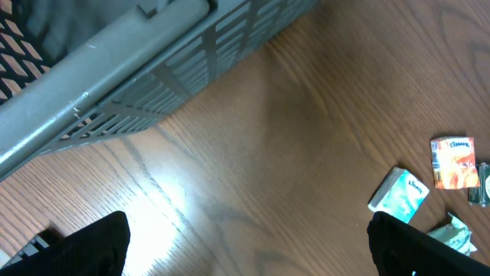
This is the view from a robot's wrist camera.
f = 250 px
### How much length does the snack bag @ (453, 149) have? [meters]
0.074 m

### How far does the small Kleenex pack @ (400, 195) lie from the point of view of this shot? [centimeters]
34.7 cm

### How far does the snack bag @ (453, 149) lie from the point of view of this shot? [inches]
13.9 in

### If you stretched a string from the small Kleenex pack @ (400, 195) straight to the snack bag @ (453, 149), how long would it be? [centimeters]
10.3 cm

